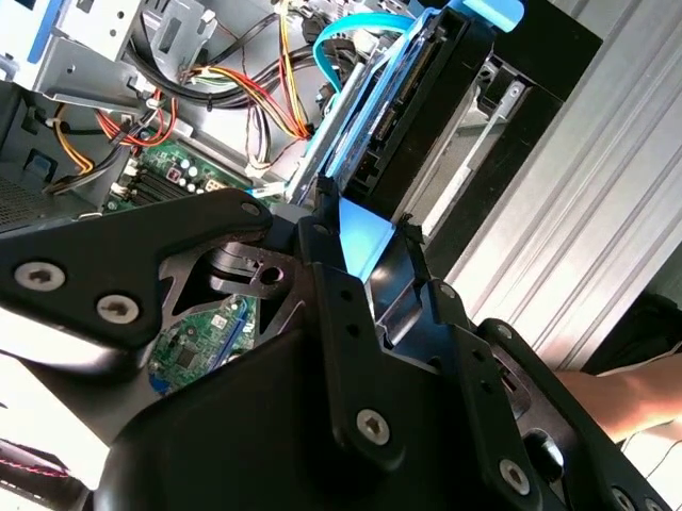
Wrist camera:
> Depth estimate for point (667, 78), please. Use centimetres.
Depth: 38.1 cm.
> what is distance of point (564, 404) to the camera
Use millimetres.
97 mm or so.
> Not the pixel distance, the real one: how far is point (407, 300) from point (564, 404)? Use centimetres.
Roughly 4.8 cm in a straight line.
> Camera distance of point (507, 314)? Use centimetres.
43.7 cm.
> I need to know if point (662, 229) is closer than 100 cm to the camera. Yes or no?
Yes.
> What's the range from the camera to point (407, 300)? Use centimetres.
12.5 cm, roughly.
